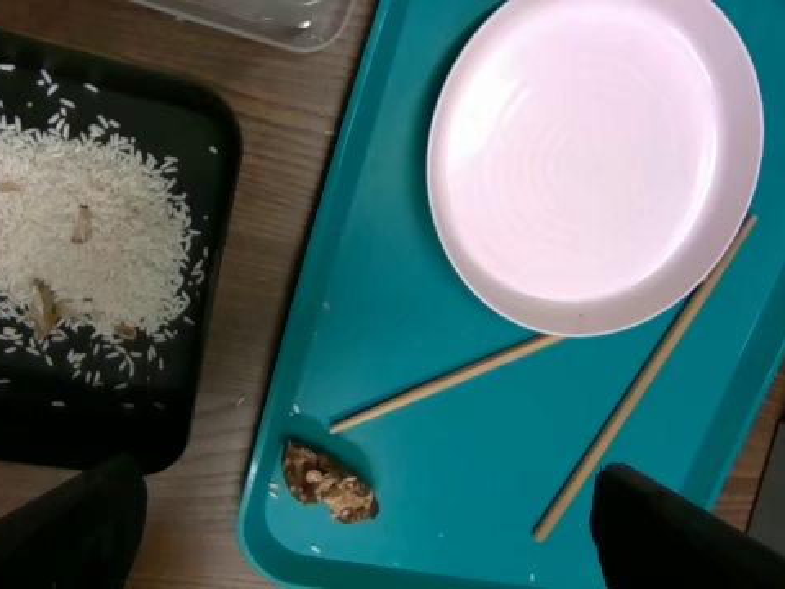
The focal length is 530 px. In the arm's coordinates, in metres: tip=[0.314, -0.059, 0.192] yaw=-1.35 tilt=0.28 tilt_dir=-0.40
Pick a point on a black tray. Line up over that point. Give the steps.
Black tray: pixel (0, 422)
Where the gripper would land: (309, 279)
Gap right in the picture ≈ -0.162 m
Gap up in the picture ≈ -0.075 m
Picture right, in the arm's axes = (cos(yaw), sin(yaw)) = (cos(-1.35), sin(-1.35)) = (0.219, -0.976)
Picture up, in the arm's axes = (-sin(yaw), cos(yaw)) = (0.976, 0.219)
Move = gap right · picture right + gap up · picture up = -0.162 · (0.219, -0.976) + (-0.075) · (0.976, 0.219) = (-0.109, 0.142) m
Goal = tip + move = (0.314, -0.059) + (-0.109, 0.142) = (0.205, 0.083) m
Distance to move = √((-0.109)² + 0.142²) = 0.179 m
Lined up already (within 0.02 m)? 0.179 ≥ 0.02, so no
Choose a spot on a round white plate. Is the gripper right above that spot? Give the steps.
Round white plate: pixel (596, 144)
Where the gripper would land: (309, 279)
Gap right in the picture ≈ 0.156 m
Gap up in the picture ≈ 0.070 m
Picture right, in the arm's axes = (cos(yaw), sin(yaw)) = (cos(-1.35), sin(-1.35)) = (0.219, -0.976)
Picture up, in the arm's axes = (-sin(yaw), cos(yaw)) = (0.976, 0.219)
Move = gap right · picture right + gap up · picture up = 0.156 · (0.219, -0.976) + 0.070 · (0.976, 0.219) = (0.102, -0.137) m
Goal = tip + move = (0.314, -0.059) + (0.102, -0.137) = (0.416, -0.196) m
Distance to move = √(0.102² + (-0.137)²) = 0.171 m
Lined up (within 0.02 m)? 0.171 ≥ 0.02, so no
